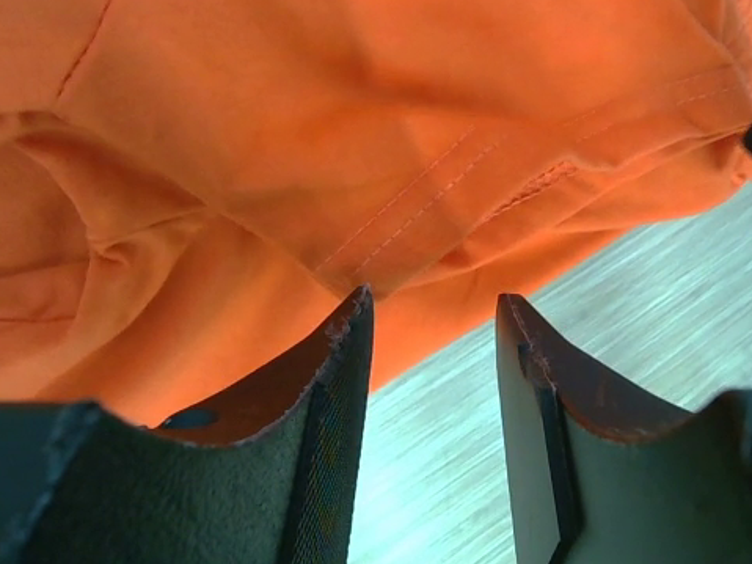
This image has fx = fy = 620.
Q1. Is the orange cloth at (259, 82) still farther away than 0.046 m along the line the tool tip is pointing? Yes or no?
A1. no

Q2. Are the gripper and the orange cloth aligned to within 0.03 m? Yes or no?
A2. no

